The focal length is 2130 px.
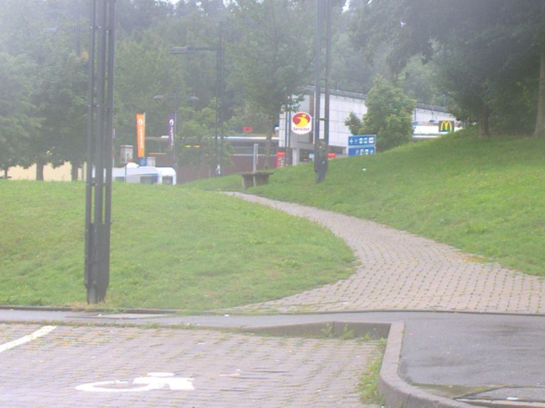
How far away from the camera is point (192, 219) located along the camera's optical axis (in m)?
28.0

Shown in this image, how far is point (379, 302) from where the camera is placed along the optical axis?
877 inches

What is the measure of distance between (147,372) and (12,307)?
7027 mm

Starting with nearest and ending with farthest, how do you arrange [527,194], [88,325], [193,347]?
[193,347] < [88,325] < [527,194]

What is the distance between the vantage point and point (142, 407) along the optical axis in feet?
47.2

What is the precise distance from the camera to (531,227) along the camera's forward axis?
29.8 m

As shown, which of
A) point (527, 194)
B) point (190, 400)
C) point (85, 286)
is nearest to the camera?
point (190, 400)

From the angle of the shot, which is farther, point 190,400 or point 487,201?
point 487,201

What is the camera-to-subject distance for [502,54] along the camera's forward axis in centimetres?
4877

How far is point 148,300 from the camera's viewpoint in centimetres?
2320

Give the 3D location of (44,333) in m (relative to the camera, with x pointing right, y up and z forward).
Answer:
(-2.18, -1.23, 20.35)

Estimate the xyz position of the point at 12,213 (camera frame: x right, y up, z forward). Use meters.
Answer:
(-3.55, -0.14, 29.11)

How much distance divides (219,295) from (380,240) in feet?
23.5

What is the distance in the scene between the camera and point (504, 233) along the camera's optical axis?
29.5m

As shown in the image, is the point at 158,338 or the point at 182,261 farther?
the point at 182,261

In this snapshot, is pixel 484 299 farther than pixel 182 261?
No

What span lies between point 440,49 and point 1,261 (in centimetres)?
2358

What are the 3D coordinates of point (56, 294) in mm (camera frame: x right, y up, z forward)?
(-2465, -1033, 24396)

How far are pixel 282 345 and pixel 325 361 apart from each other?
1.35m

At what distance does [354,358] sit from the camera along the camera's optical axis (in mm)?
17572

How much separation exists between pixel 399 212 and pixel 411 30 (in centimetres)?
1961

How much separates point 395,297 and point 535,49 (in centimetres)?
2740

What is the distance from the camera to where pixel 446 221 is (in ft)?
111
